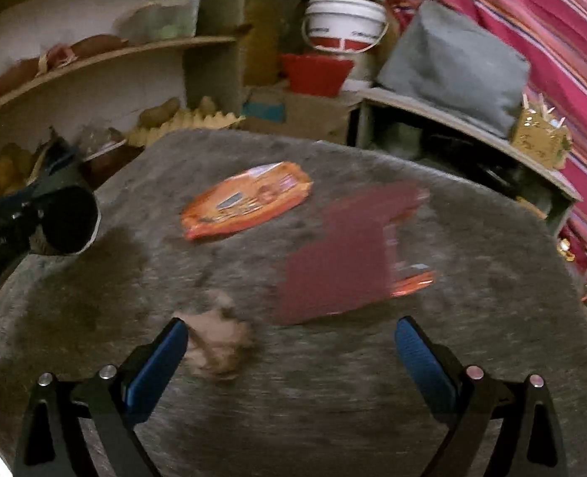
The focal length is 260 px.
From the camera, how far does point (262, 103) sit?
69.5 centimetres

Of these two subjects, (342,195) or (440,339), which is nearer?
(440,339)

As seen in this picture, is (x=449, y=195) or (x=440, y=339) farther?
(x=449, y=195)

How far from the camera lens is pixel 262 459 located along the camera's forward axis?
0.339 ft

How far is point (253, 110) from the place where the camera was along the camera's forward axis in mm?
721

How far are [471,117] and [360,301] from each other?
0.766 meters

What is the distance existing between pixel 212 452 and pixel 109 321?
4.93 inches

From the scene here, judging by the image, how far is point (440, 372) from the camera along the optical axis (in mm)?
67

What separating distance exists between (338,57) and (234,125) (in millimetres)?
443

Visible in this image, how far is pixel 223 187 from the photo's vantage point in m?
0.264

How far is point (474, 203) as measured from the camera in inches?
12.19

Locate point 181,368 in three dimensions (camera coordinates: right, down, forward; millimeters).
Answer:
(-73, 84, 142)

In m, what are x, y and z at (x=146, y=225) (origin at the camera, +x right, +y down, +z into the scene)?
(-0.155, -0.015, 0.240)

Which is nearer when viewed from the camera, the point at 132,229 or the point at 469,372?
the point at 469,372

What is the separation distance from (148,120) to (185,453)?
31.23 inches

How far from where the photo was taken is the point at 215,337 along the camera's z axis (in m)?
0.162

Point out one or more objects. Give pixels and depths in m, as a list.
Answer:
- crumpled brown paper (216, 345): 0.157 m
- orange wrapper (247, 199): 0.268 m
- held cup (70, 222): 0.147 m
- table (331, 429): 0.119 m

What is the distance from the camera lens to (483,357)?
14.6 cm
